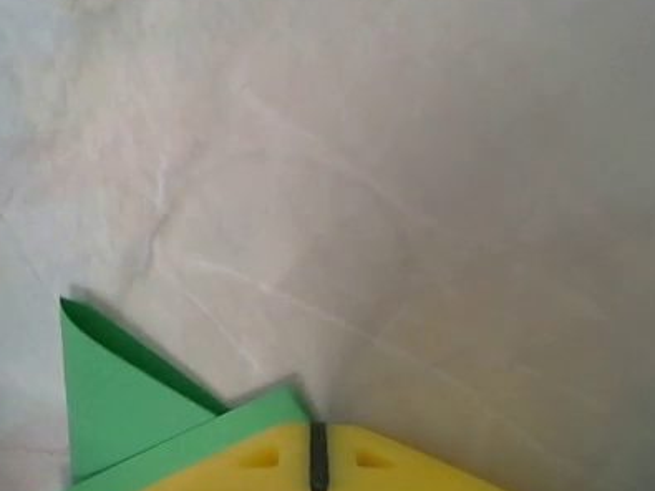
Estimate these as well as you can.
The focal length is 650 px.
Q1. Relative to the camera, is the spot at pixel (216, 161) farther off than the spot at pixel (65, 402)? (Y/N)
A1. N

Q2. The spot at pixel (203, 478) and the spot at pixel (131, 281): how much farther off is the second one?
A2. My estimate is 0.043 metres.

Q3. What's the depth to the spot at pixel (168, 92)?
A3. I'd estimate 0.097 metres.

